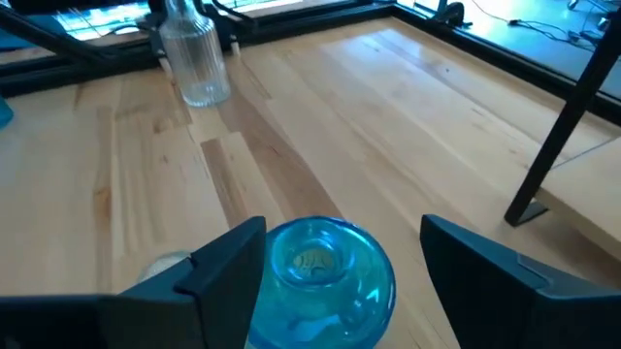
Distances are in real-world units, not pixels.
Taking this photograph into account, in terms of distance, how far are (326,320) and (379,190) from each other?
170 millimetres

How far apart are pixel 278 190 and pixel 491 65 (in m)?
0.366

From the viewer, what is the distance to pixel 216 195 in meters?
0.282

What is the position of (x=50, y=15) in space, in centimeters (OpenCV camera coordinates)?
(-60.6, -36.3, 71.2)

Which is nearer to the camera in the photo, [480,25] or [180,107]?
[180,107]

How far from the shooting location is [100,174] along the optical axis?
12.05 inches

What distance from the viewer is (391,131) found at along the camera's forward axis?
342 mm

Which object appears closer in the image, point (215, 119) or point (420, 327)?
point (420, 327)

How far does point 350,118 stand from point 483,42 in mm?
265

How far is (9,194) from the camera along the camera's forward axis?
28.9cm

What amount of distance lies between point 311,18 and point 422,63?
0.224 meters

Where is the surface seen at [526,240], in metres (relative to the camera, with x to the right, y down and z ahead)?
(0.159, 0.050, 0.238)

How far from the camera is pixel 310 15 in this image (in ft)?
1.903

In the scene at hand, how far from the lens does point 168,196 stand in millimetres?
282

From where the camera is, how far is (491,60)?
1.458ft

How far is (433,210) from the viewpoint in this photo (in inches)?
10.31

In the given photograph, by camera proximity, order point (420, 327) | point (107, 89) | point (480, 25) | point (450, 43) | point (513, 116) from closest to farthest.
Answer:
point (420, 327), point (513, 116), point (107, 89), point (450, 43), point (480, 25)
